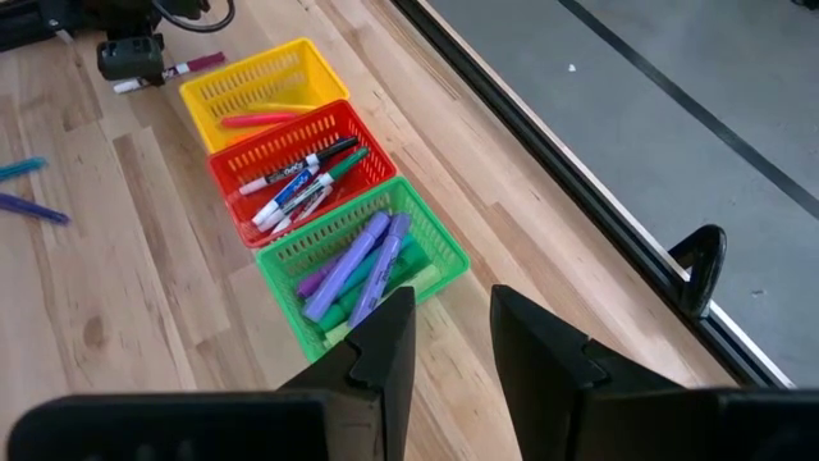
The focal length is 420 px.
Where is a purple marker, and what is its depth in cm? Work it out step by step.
Pixel: (320, 302)
Edges: (308, 316), (385, 214)
Size in pixels = sqrt((385 - 308)^2 + (316 - 214)^2) = 128 px
True size: about 11.6 cm
Distance = focal length * true size / size in pixels = 420 * 11.6 / 128 = 38.1 cm
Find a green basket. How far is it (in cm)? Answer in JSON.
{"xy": [294, 256], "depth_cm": 37.8}
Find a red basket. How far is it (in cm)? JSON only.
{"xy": [279, 146], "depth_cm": 42.8}
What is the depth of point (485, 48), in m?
1.824
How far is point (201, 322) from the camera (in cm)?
38.1
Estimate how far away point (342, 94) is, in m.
0.444
